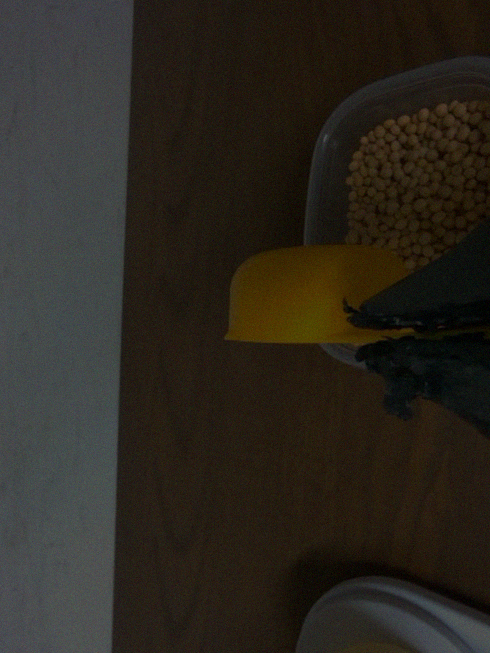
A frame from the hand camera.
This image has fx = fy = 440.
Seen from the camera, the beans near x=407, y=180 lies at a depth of 10 inches.
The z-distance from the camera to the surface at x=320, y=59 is 14 inches.
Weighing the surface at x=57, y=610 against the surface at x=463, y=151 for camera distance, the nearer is the surface at x=463, y=151.
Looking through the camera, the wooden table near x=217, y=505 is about 16 inches away.
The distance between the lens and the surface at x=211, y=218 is 17 inches.
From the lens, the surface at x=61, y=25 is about 18 inches away.
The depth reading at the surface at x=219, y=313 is 16 inches.
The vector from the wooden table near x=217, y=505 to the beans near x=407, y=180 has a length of 12 inches.
